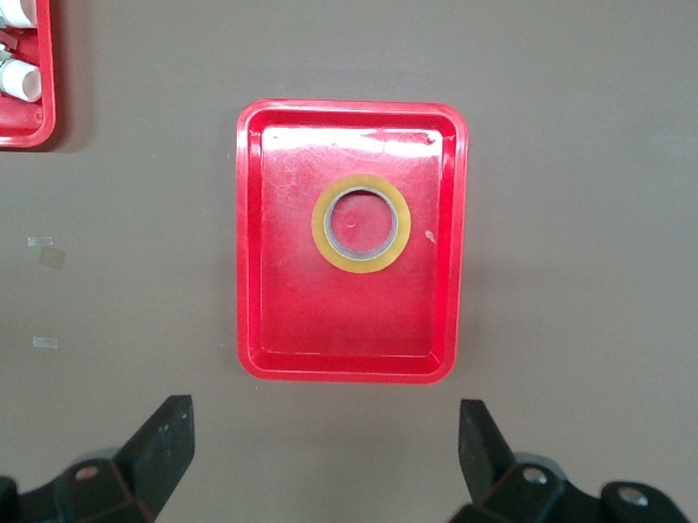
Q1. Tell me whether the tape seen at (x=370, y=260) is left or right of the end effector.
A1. right

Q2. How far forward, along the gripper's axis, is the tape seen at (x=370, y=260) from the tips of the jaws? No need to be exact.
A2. 35cm

